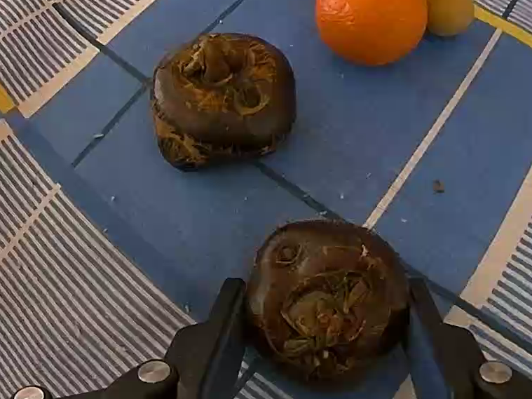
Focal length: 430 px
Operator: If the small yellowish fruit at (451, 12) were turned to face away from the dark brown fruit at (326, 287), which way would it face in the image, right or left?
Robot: right
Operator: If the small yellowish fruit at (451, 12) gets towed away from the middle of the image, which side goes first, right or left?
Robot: right
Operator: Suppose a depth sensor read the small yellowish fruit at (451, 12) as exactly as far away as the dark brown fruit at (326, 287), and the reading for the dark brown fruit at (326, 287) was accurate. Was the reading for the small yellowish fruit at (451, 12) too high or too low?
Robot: too low
